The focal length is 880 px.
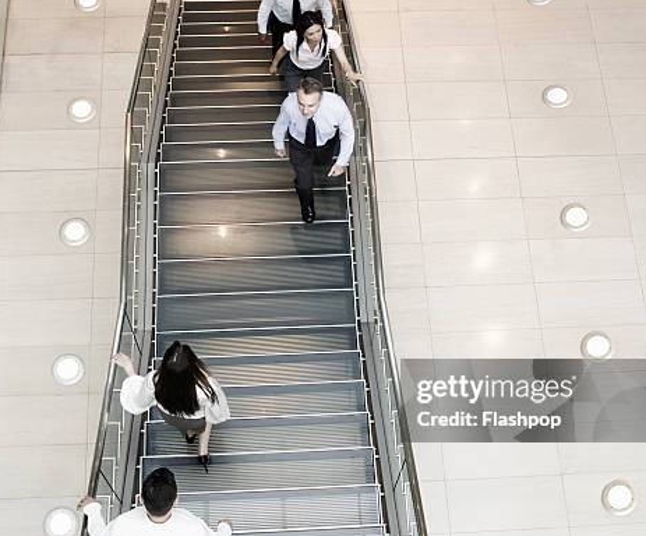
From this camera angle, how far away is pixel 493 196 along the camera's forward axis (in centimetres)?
983

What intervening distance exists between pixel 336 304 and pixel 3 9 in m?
5.86

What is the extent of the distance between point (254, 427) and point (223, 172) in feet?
9.04

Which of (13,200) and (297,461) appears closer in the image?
(297,461)

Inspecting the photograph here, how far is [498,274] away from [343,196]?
198cm

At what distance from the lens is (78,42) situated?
35.2 feet

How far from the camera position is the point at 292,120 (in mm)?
7236

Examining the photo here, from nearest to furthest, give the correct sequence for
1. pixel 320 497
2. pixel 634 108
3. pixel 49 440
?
pixel 320 497 < pixel 49 440 < pixel 634 108

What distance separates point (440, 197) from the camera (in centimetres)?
982

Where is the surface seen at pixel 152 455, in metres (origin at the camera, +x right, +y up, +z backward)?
(-1.38, -1.52, -7.15)

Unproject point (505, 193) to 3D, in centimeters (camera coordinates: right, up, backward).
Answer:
(203, 83, -985)

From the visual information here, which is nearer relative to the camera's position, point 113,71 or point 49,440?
point 49,440

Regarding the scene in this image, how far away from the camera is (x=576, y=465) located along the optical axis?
28.0ft

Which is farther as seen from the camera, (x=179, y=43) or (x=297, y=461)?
(x=179, y=43)

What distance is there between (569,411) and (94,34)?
7.06 m

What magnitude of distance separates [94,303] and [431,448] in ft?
12.3

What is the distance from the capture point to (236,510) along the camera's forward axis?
273 inches

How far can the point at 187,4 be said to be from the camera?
10.9 meters

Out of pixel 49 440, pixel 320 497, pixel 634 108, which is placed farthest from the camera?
pixel 634 108

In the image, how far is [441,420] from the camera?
28.5 feet

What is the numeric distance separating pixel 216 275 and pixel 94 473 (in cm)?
281

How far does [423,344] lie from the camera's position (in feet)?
29.7

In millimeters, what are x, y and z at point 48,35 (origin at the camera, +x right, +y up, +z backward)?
(-3340, 2822, -10801)
